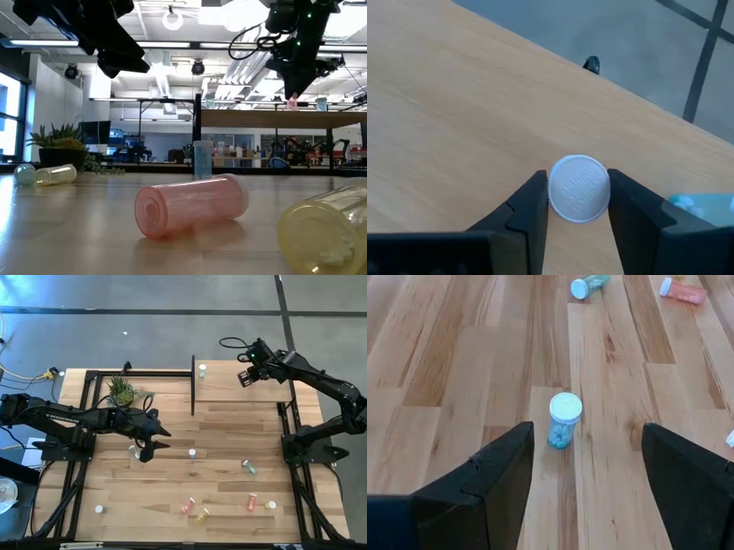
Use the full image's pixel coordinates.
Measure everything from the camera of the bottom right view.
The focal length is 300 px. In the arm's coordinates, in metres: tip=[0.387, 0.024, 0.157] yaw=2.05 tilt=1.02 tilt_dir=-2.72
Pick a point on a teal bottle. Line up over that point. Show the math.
Teal bottle: pixel (564, 420)
Where the gripper would land: (559, 537)
Gap right in the image ≈ -0.002 m
Gap up in the image ≈ 0.073 m
Image right, in the arm's axes = (cos(yaw), sin(yaw)) = (cos(2.05), sin(2.05)) = (-0.461, 0.887)
Image up, in the arm's axes = (-sin(yaw), cos(yaw)) = (-0.887, -0.461)
Move = gap right × image right + gap up × image up = -0.002 × (-0.461, 0.887) + 0.073 × (-0.887, -0.461) = (-0.064, -0.035) m
Target = tip + move = (0.387, 0.024) + (-0.064, -0.035) = (0.323, -0.011) m
Distance to move = √((-0.064)² + (-0.035)²) = 0.073 m
Lined up already (within 0.02 m)? 0.073 ≥ 0.02, so no
